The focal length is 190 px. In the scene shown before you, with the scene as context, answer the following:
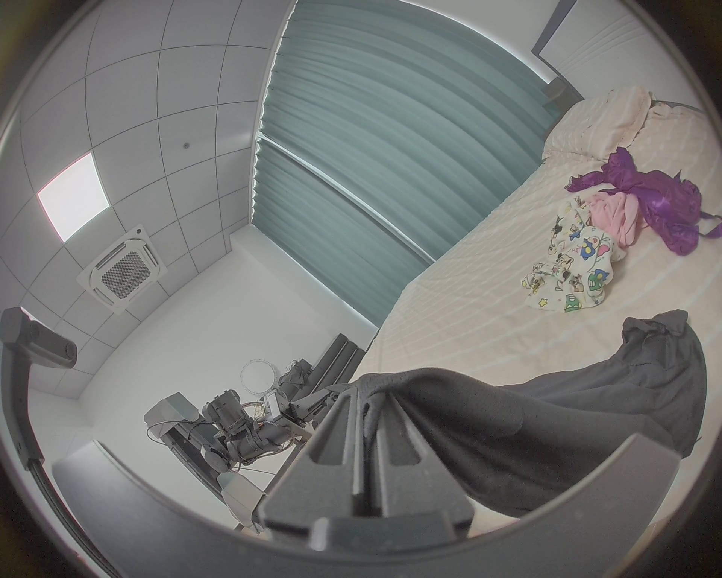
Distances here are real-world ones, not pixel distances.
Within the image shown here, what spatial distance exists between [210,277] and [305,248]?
170.3 cm

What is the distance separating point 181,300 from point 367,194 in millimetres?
3106

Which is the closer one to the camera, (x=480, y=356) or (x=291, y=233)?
(x=480, y=356)

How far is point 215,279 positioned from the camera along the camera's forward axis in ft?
9.010

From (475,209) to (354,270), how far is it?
1620mm

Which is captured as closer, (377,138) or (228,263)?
(377,138)

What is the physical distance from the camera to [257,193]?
2540mm

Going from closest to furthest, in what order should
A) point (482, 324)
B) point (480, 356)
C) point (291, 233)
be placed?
point (480, 356) → point (482, 324) → point (291, 233)

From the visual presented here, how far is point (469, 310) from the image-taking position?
666mm

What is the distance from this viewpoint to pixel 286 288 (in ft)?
9.394

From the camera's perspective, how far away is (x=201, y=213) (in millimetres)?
2013

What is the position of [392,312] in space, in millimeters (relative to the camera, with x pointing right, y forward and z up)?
(266, 1602, -191)

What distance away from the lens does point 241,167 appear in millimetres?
2078

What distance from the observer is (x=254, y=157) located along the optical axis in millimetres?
2095

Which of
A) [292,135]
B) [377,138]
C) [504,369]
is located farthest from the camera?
[292,135]

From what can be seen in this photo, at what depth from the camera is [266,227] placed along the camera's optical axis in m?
2.955

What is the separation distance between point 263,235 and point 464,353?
3410 mm

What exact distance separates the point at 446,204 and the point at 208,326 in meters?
3.367

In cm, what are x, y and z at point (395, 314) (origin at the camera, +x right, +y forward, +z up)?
(26.9, 149.5, -19.9)

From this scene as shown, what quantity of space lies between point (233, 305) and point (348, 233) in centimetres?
209.2

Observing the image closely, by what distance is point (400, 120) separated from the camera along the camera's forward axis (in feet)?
4.043

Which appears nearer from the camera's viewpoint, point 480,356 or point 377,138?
point 480,356

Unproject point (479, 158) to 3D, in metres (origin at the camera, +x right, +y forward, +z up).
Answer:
(0.897, 1.154, 0.981)
